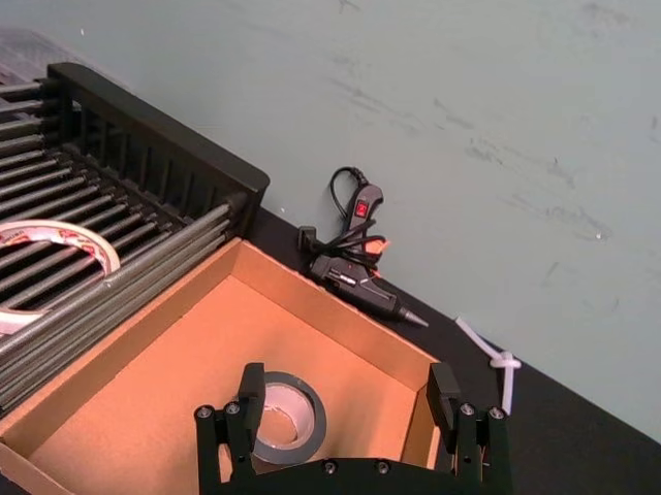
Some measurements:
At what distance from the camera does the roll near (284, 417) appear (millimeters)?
~276 mm
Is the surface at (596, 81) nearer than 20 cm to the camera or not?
No
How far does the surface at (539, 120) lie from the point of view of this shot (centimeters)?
~31.4 cm
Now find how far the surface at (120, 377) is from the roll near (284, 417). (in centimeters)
~10.8 cm
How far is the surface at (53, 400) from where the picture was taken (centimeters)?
~20.1 cm
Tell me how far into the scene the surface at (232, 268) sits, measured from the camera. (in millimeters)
~352 mm
